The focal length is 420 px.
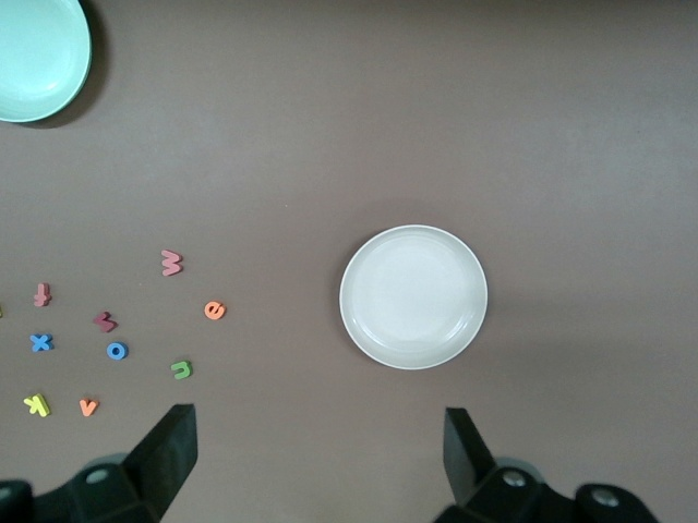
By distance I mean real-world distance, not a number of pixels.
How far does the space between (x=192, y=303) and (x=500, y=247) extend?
43.5 cm

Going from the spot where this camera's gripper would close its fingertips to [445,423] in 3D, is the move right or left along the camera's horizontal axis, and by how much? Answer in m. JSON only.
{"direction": "right", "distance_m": 0.045}

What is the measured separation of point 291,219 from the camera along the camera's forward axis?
57.5cm

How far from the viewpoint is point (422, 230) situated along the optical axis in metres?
0.559

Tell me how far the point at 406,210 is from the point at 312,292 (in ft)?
0.562

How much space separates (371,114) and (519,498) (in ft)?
1.712

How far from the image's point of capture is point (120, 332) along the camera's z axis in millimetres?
599

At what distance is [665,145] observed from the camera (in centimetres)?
55.8

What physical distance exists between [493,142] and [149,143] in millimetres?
459

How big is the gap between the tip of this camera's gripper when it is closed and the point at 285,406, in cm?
48.2

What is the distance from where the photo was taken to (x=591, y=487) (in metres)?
0.098

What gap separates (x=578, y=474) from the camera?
0.625m

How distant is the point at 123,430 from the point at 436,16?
28.60 inches

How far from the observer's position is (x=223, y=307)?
590 mm

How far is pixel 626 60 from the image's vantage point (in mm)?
544

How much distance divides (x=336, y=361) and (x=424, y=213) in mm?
243

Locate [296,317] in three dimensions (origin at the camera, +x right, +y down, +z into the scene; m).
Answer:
(-0.078, 0.077, 0.595)

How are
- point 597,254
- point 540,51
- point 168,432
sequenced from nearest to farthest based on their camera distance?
point 168,432, point 540,51, point 597,254

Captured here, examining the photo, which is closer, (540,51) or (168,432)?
(168,432)

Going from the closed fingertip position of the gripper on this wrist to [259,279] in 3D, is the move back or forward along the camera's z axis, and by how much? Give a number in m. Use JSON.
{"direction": "forward", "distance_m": 0.423}

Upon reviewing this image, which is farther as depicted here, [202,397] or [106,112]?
[202,397]

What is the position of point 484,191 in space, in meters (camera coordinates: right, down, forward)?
(0.179, -0.097, 0.568)

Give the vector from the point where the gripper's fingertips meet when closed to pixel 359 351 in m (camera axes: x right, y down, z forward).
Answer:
(0.022, 0.066, 0.438)

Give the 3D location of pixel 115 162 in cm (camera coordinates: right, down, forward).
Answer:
(-32.0, -13.6, 56.6)

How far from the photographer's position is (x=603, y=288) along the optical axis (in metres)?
0.586

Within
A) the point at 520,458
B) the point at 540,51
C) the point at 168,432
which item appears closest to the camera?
the point at 168,432
